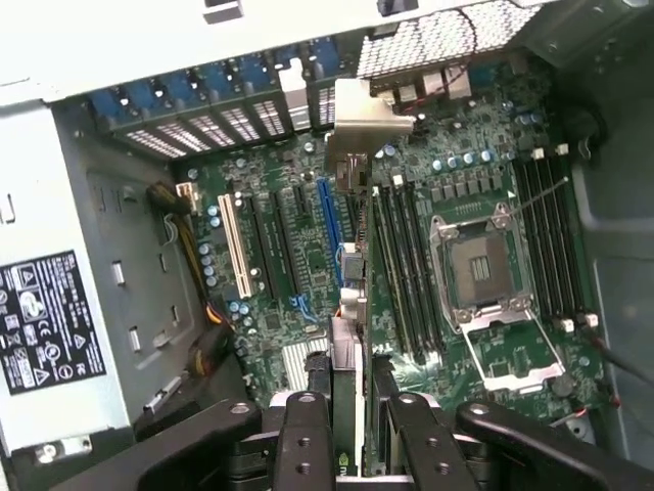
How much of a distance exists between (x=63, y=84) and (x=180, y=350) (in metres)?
0.176

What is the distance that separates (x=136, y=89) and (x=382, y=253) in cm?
21.5

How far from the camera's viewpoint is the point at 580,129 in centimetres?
31.7

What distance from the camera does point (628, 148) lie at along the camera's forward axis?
277 millimetres

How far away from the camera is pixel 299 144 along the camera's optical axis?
0.337 meters

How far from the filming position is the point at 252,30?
0.186 m

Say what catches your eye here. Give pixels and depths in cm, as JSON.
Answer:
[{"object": "CPU socket", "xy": [480, 266], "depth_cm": 34.1}, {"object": "gpu", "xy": [346, 353], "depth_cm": 14.1}]

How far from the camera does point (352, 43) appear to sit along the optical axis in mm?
230

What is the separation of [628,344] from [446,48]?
267 mm

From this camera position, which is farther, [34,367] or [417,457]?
[34,367]

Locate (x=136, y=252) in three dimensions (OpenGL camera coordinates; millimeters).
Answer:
(-118, -1, -250)

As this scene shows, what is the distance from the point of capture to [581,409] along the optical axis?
1.119 feet

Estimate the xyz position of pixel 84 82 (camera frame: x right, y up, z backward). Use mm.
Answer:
(-114, 79, -188)

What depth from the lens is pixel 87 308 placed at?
198 millimetres

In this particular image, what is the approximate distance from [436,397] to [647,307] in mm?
172

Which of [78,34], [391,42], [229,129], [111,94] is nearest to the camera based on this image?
[78,34]

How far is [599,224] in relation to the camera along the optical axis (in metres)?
0.322

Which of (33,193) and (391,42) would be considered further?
(391,42)
